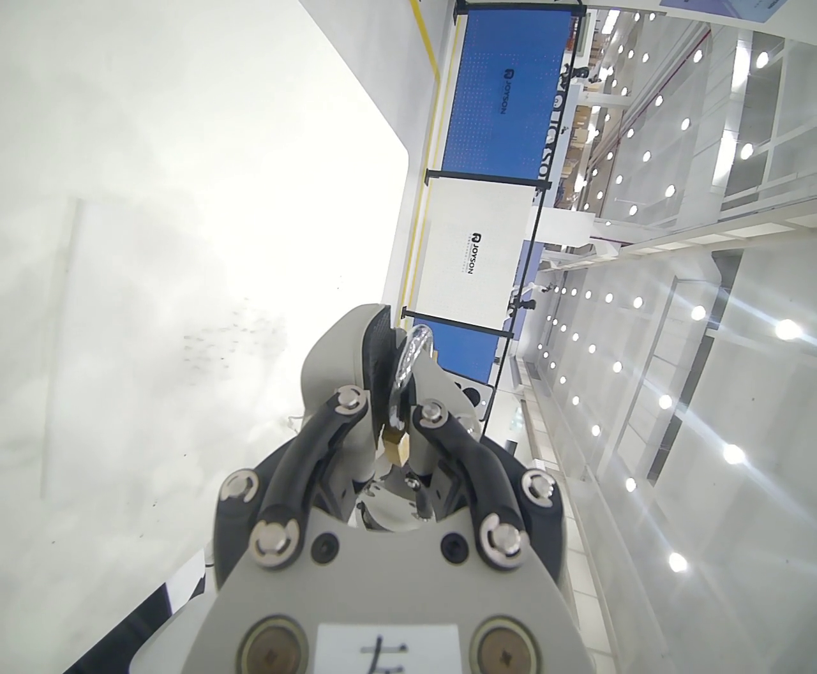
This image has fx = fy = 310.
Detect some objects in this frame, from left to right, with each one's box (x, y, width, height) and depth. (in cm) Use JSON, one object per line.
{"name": "blue partition panel", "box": [414, 318, 86, 66], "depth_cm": 324.7}
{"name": "white partition panel", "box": [416, 179, 118, 149], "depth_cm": 295.8}
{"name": "blue partition panel", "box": [442, 6, 129, 173], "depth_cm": 256.4}
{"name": "white partition panel", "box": [525, 207, 69, 40], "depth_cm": 467.9}

